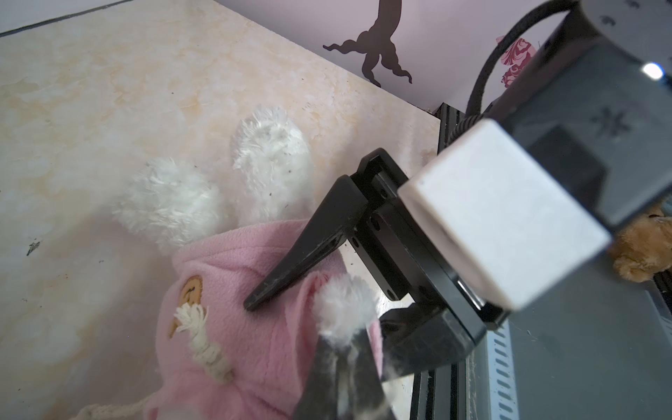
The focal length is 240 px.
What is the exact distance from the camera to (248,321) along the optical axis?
118 millimetres

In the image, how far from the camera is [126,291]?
0.23 meters

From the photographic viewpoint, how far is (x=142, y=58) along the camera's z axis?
1.318 ft

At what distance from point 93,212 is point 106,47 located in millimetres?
308

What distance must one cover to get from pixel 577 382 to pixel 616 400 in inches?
2.27

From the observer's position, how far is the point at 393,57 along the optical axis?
0.60 meters

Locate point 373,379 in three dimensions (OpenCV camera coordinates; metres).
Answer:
(0.009, 0.044, 0.062)

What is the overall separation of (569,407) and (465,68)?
0.60 meters

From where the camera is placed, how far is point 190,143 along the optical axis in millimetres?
340

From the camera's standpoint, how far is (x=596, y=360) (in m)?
0.34

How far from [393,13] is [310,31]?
0.712 ft

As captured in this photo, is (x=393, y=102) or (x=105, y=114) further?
(x=393, y=102)

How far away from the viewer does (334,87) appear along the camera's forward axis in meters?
0.53

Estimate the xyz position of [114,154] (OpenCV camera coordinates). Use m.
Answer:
(-0.288, -0.054, 0.299)

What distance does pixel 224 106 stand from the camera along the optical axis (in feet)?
1.31

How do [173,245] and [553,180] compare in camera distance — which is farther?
[173,245]

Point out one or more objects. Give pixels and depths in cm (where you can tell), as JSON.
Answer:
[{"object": "brown plush toy", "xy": [640, 250]}, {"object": "drawstring", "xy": [203, 342], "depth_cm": 11.9}, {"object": "pink hooded shirt", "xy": [254, 356]}]

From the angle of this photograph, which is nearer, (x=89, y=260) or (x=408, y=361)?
(x=408, y=361)
